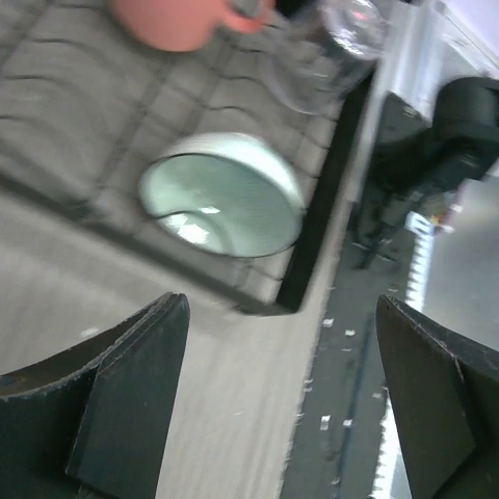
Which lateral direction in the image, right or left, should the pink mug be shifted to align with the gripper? Right.
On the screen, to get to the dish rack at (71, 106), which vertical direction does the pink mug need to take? Down.
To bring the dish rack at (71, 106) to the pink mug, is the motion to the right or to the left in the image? Right.
